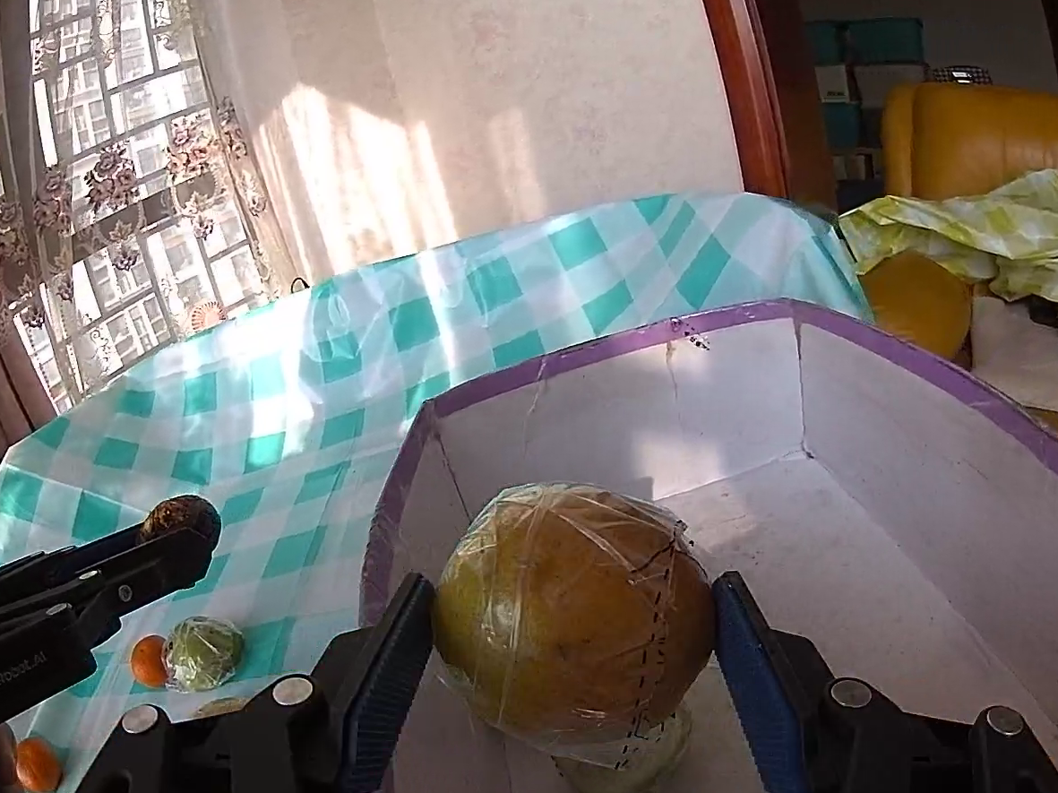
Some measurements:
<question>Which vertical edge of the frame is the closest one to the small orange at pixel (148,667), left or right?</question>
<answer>left</answer>
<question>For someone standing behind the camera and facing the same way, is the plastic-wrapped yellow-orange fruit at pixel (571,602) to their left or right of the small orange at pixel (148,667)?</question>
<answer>right</answer>
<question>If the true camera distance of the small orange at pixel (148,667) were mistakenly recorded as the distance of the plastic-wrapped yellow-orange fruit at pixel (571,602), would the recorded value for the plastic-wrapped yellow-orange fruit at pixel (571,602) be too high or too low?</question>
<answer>too high</answer>
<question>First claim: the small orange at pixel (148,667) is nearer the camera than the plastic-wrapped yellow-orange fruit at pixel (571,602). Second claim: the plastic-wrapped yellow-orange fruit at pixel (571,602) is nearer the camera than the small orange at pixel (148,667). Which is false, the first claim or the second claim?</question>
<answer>the first claim</answer>
